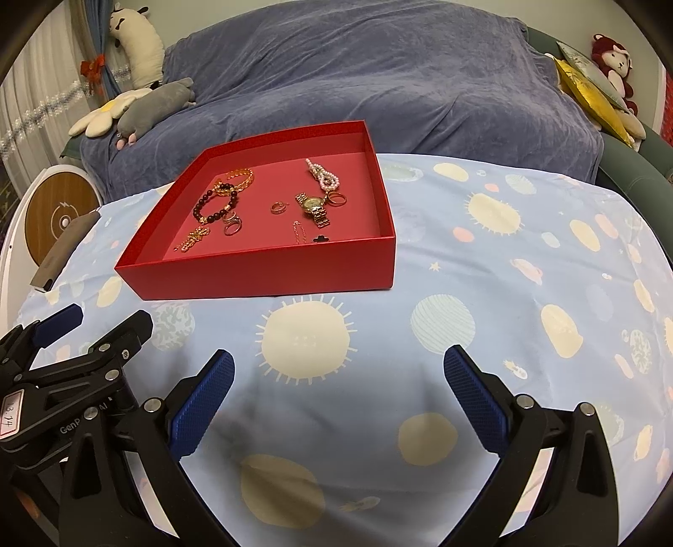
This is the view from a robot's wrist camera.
From this vantage point, how far off is the spot at pixel (360, 394)? In cm, please. Digits only.
Answer: 14.1
Which of the spot at pixel (466, 176) and the spot at pixel (303, 411) is at the front, depth-wise?
Answer: spot at pixel (303, 411)
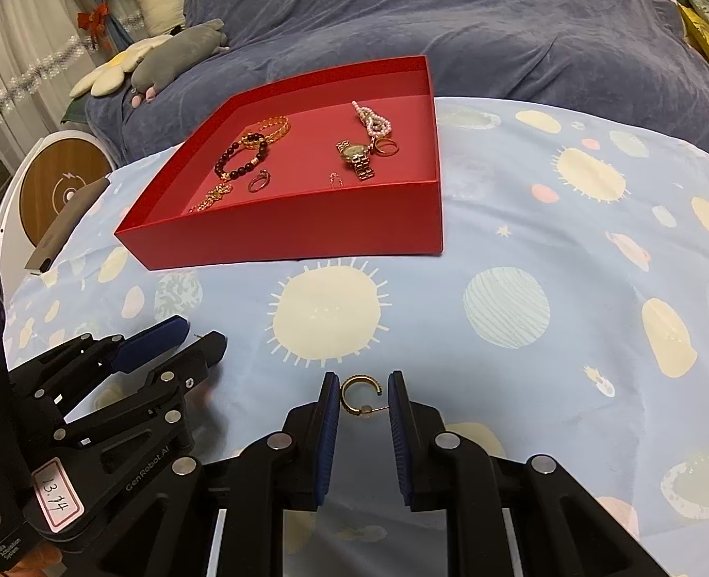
From this vantage point, how far off is the spot at pixel (588, 176)? In cm, please. Digits only.
Answer: 18.6
Which of the spot at pixel (521, 186) and the spot at pixel (456, 110) is at the front, depth-wise?
Answer: spot at pixel (521, 186)
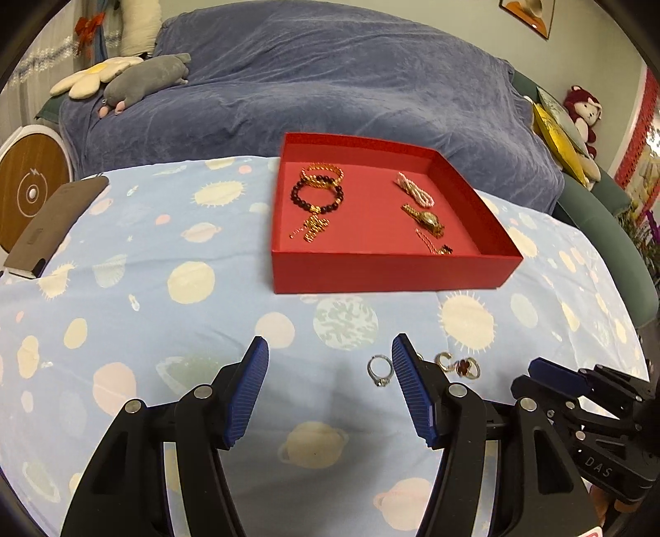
From this vantage point, how far off is the spot at pixel (481, 220)? In cm, please. Digits only.
Answer: 26.8
Which of the spot at pixel (410, 431) and the spot at pixel (266, 305) is at the front, depth-wise?
Answer: spot at pixel (410, 431)
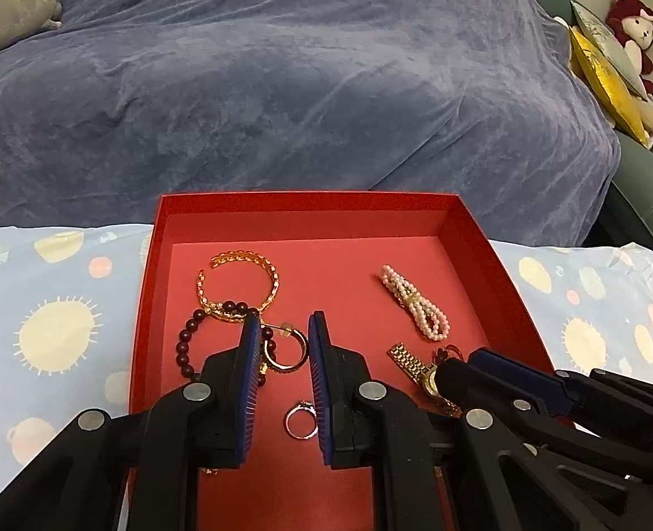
From this vantage point, how far off is the spot at pixel (427, 287)? In cm, please. Digits only.
Answer: 27.3
Which of the spot at pixel (375, 309) and the spot at pixel (273, 171) is at the front, depth-wise?
Answer: spot at pixel (375, 309)
